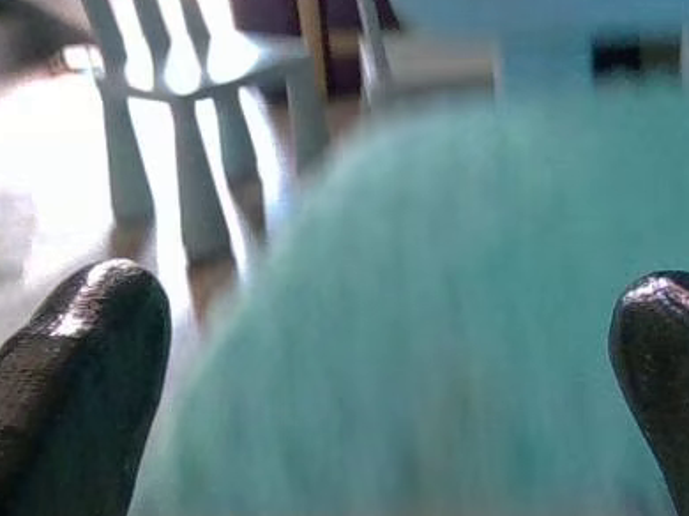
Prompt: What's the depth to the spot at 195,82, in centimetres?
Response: 111.6

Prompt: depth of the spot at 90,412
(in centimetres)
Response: 7.5

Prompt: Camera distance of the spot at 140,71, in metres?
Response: 1.223

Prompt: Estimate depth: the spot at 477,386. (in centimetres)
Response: 16.5

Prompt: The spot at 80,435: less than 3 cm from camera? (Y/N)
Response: N.

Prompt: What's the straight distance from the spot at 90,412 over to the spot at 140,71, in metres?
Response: 1.238

